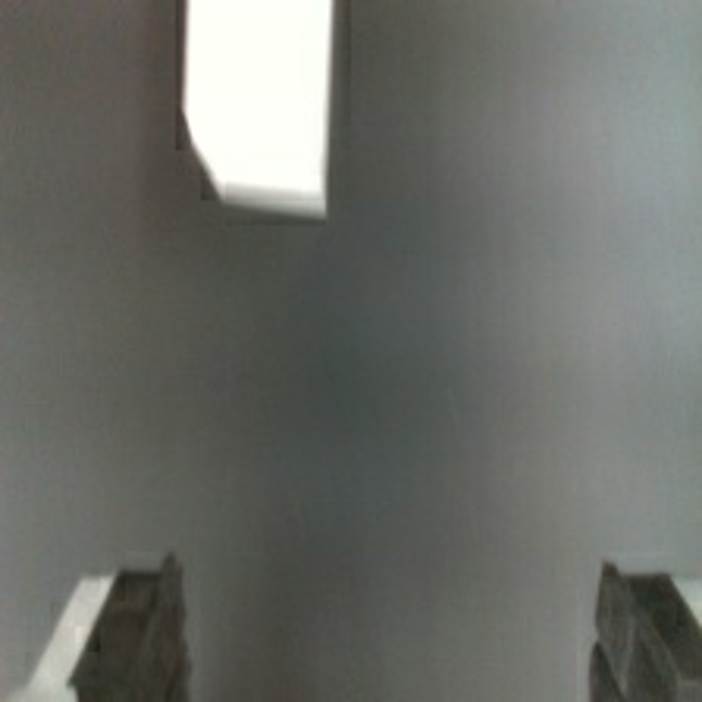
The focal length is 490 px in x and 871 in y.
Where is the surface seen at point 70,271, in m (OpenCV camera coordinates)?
(-0.083, -0.012, 0.145)

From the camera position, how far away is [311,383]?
149 millimetres

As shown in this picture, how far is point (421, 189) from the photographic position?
150mm

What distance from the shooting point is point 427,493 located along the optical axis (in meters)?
0.151

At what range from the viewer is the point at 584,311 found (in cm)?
15.3

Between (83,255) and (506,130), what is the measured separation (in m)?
0.127

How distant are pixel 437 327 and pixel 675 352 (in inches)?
2.93

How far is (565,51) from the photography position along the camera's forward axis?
0.152 metres

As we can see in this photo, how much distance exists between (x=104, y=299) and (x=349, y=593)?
87mm

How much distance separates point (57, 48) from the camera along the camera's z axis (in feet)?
0.472

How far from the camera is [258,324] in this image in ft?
0.484

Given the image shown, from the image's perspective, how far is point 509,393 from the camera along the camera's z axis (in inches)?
5.97

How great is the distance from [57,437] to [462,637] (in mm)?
124

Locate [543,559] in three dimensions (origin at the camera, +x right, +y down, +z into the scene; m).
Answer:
(0.058, 0.037, 0.153)

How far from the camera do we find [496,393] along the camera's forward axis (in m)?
0.151

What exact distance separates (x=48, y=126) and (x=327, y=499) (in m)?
0.102

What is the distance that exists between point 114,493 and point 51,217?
4.9 cm

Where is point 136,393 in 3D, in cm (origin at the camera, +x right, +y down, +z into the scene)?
(-6.5, 0.8, 14.6)
